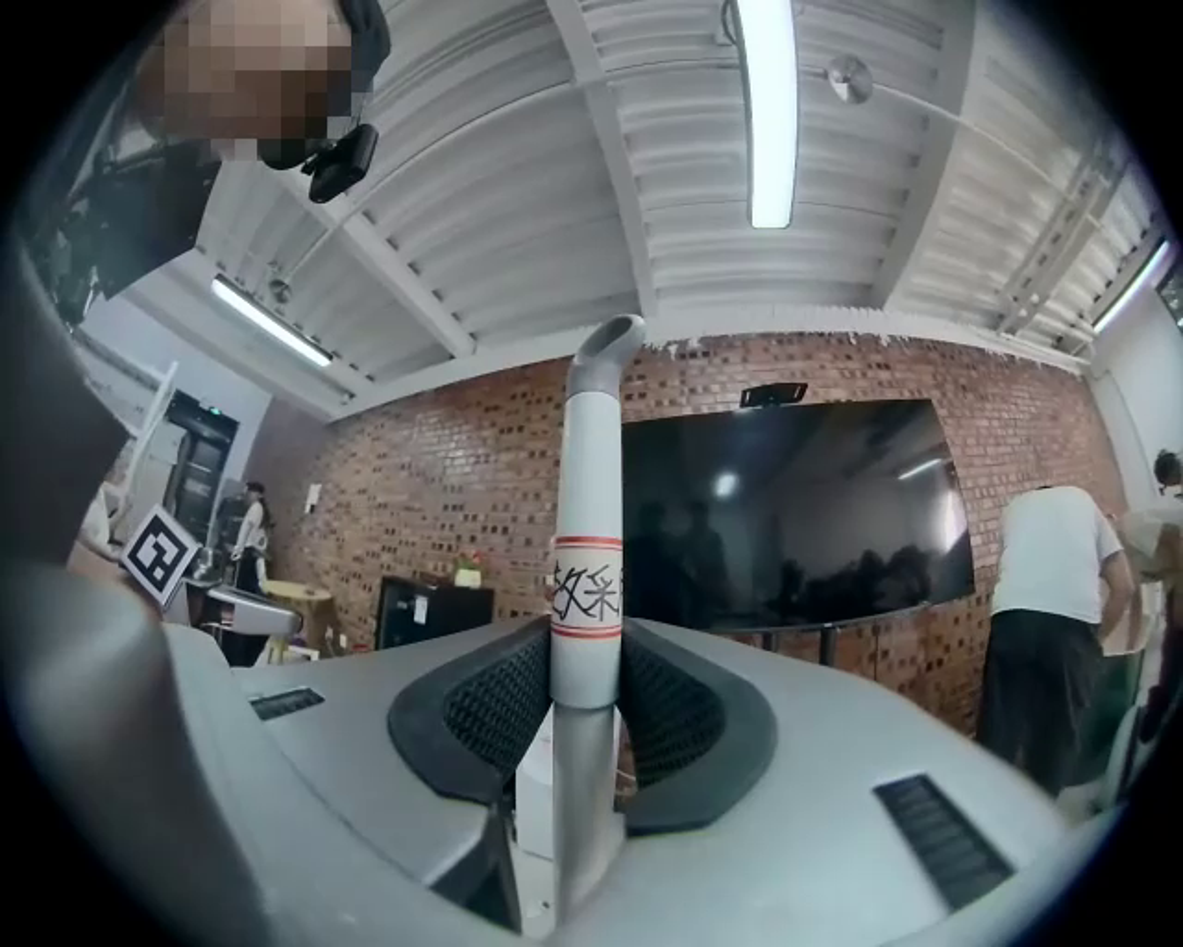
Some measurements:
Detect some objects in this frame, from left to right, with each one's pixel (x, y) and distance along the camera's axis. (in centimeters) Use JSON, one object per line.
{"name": "black cabinet", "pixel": [409, 611], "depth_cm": 100.1}
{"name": "fluorescent ceiling light", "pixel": [725, 487], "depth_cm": 85.8}

